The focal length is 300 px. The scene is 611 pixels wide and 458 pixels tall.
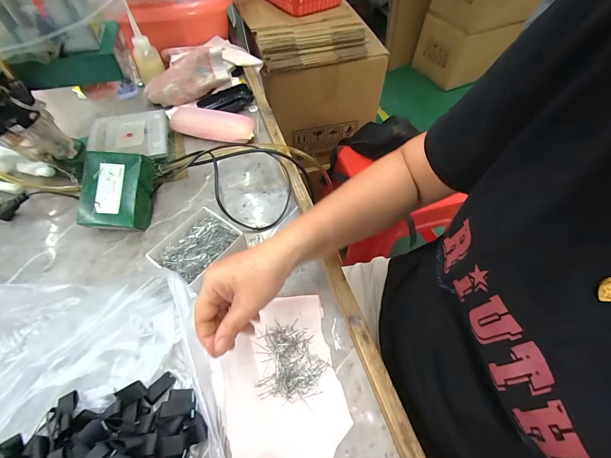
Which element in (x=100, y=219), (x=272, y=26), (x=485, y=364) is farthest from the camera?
(x=272, y=26)

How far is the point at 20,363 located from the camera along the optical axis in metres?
0.308

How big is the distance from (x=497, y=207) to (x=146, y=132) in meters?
0.512

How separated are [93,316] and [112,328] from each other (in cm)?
2.4

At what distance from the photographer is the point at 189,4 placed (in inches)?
22.06

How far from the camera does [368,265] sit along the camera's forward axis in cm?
53.1

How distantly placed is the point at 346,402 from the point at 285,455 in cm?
7.9

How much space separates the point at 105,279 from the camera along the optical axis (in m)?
0.391

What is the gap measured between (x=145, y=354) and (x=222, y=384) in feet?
0.301

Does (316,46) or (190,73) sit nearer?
(190,73)

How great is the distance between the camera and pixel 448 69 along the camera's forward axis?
164.8 cm

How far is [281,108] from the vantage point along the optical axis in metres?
0.750

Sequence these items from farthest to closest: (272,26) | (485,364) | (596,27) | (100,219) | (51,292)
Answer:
(272,26)
(100,219)
(51,292)
(485,364)
(596,27)

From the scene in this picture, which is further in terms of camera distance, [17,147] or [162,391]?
[17,147]

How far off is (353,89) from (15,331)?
802 mm

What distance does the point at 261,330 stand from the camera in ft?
1.186

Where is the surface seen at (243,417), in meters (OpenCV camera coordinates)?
(-0.064, 0.197, 0.310)

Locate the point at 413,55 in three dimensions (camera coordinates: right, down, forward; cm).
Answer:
(67.3, -108.2, 184.7)

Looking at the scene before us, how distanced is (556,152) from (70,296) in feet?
1.634

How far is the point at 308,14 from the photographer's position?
0.683 meters

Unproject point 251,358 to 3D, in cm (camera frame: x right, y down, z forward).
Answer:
(-6.3, 15.1, 34.5)

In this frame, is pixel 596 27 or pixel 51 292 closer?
pixel 596 27

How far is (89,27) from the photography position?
340mm
